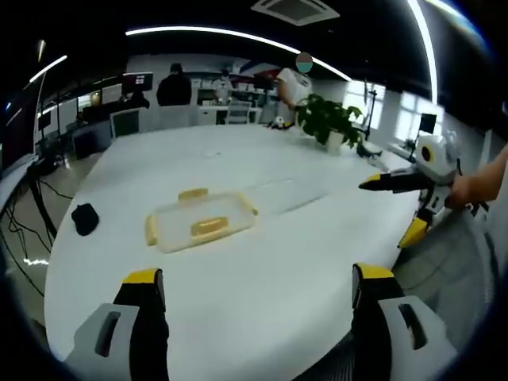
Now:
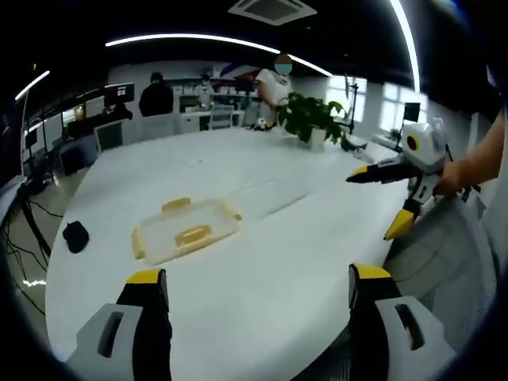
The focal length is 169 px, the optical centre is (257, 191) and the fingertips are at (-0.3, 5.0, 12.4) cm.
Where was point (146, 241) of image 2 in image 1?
[160, 228]
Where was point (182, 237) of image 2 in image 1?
[198, 227]
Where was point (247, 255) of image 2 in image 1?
[261, 250]
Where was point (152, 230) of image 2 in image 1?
[168, 218]
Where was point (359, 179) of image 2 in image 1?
[372, 187]
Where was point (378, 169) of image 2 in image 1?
[391, 178]
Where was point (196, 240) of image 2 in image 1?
[212, 232]
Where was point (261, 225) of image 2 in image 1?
[278, 222]
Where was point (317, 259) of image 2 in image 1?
[327, 260]
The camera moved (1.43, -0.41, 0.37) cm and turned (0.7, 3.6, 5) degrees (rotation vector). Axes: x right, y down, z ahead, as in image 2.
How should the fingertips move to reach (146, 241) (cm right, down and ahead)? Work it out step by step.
Same point in image 1: (160, 228)
Lens distortion: too large to triangulate
Estimated depth ≈ 23.2 cm
Right of the camera ≈ -19.0 cm
Down from the camera ≈ 8.6 cm
Offset = (right, down, depth) − fingertips = (-19.0, 8.6, 23.2) − (-0.3, 5.0, 12.4) = (-18.7, 3.6, 10.8) cm
Would closing now pinch that exact spot? no
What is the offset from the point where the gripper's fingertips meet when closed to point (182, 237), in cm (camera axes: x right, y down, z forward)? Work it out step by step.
Same point in image 1: (198, 227)
Lens distortion: small
Corrected for the turn = (198, 227) rotated by (-0.7, -3.6, -5) degrees = (189, 236)
Parallax in x = 189 − 182 = 7 px, too small to triangulate
Estimated depth ≈ 22.0 cm
Right of the camera ≈ -11.0 cm
Down from the camera ≈ 6.7 cm
Offset = (right, down, depth) − fingertips = (-11.0, 6.7, 22.0) − (-0.3, 5.0, 12.4) = (-10.7, 1.7, 9.6) cm
Would closing now pinch that exact spot? no
